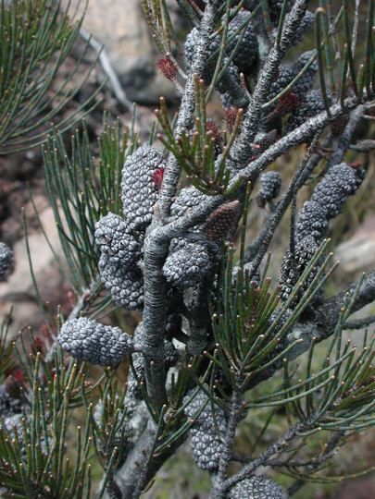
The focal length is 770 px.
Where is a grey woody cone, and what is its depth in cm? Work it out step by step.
Pixel: (119, 261)
Edges: (108, 213), (131, 310)
Apparent size = sqrt((131 - 108)^2 + (310 - 213)^2) = 100 px
Actual size ≈ 3.5 cm
Distance = focal length * actual size / apparent size = 770 * 3.5 / 100 = 26.9 cm
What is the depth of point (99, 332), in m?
0.268
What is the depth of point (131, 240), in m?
0.264
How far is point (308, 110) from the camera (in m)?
0.295
